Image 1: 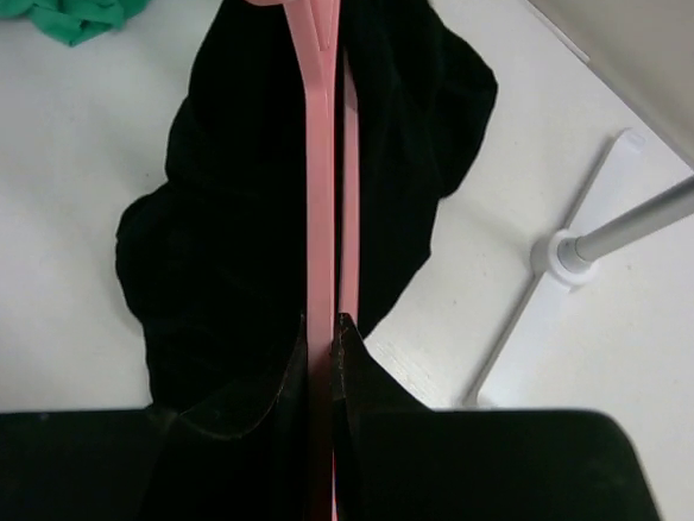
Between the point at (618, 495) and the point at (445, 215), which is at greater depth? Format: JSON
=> {"answer": "point at (445, 215)"}
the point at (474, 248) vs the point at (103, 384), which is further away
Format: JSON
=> {"answer": "point at (474, 248)"}
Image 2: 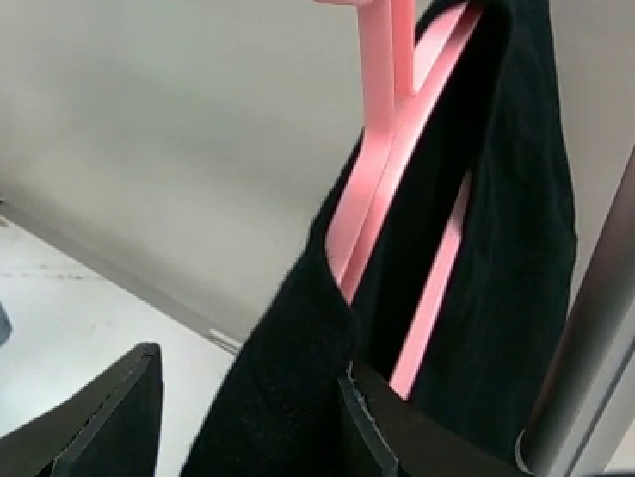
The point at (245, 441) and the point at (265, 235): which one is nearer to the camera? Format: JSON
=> {"answer": "point at (245, 441)"}
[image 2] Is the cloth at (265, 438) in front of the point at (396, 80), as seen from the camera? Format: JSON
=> {"answer": true}
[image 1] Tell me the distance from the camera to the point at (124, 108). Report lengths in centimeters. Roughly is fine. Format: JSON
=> {"answer_cm": 42}
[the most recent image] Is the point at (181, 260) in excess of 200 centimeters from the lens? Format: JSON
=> {"answer": false}
